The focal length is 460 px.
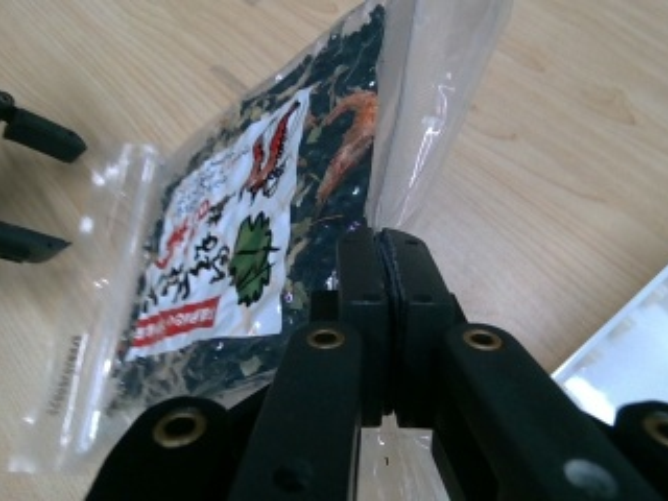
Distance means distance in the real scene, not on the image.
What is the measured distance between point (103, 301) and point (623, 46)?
0.376 metres

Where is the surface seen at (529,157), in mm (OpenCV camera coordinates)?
(121, -58, 279)

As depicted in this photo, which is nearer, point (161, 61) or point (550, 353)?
point (550, 353)

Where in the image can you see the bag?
(241, 259)

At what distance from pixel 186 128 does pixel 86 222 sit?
8.8 cm

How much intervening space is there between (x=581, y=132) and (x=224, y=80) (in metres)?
0.241

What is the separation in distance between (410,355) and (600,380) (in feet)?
0.641

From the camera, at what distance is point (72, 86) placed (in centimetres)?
32.9

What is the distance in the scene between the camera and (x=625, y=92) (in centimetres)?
29.3

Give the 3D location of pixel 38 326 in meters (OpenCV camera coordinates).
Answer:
(-0.167, 0.043, 0.257)

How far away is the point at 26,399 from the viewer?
241 mm

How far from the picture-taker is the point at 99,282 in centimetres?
26.6

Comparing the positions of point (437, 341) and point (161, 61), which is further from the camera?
point (161, 61)

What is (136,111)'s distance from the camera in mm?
315

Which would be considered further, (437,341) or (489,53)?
(489,53)

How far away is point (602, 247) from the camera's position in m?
0.253

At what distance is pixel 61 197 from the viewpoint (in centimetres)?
29.1

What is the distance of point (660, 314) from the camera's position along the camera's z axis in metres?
0.235
